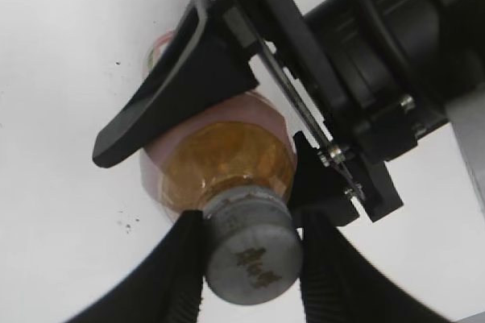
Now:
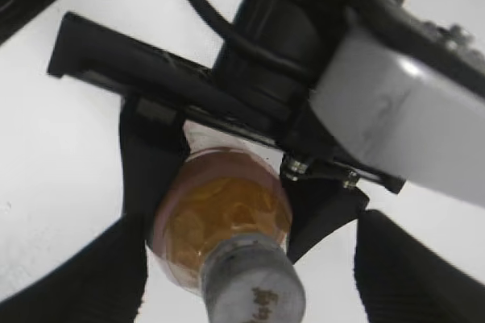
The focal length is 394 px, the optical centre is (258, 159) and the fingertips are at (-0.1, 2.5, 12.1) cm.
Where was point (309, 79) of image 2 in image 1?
[407, 83]
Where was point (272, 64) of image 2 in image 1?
[385, 48]
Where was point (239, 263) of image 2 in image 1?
[254, 215]
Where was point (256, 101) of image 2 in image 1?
[345, 75]
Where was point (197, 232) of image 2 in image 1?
[207, 165]
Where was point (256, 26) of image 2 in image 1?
[390, 3]
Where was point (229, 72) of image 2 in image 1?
[336, 34]
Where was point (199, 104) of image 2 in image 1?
[285, 46]
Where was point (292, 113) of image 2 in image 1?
[374, 104]
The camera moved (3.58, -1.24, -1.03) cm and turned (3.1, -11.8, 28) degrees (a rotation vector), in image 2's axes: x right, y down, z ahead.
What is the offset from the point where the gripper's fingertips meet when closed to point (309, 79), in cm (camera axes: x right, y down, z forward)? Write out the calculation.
Match in image 1: (407, 83)
Lens distortion: small
Corrected for the turn = (407, 83) rotated by (-3.1, 11.8, -28) degrees = (448, 12)
Shift in x = 448 - 309 = 139 px
Pixels from centre = 448 - 258 = 190 px
Depth = (focal length × move right - pixels from centre × move ahead) / shift = (394 × 3.58 - 190 × (-1.03)) / 139 = (1410.52 - (-195.7)) / 139 = 1606.22 / 139 = 11.6 cm
Right of the camera = (x - centre x) × depth / focal length = (309 - 258) × 11.6 / 394 = 1.5 cm
Down from the camera = (y - centre y) × depth / focal length = (79 - 159) × 11.6 / 394 = -2.4 cm
Offset = (right, down, depth) - fingertips = (1.5, -2.4, 11.6) - (-0.1, 2.5, 12.1) = (1.6, -4.9, -0.5) cm
Between the fingers? no
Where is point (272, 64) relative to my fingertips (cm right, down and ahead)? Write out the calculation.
Match in image 1: (385, 48)
Lens distortion: small
Corrected for the turn = (385, 48) rotated by (-3.1, 11.8, -28) degrees = (407, -7)
Shift in x = 407 - 272 = 135 px
Pixels from centre = 407 - 258 = 149 px
Depth = (focal length × move right - pixels from centre × move ahead) / shift = (394 × 3.58 - 149 × (-1.03)) / 135 = (1410.52 - (-153.47)) / 135 = 1563.99 / 135 = 11.6 cm
Right of the camera = (x - centre x) × depth / focal length = (272 - 258) × 11.6 / 394 = 0.4 cm
Down from the camera = (y - centre y) × depth / focal length = (64 - 159) × 11.6 / 394 = -2.8 cm
Offset = (right, down, depth) - fingertips = (0.4, -2.8, 11.6) - (-0.1, 2.5, 12.1) = (0.5, -5.3, -0.5) cm
Between the fingers? no
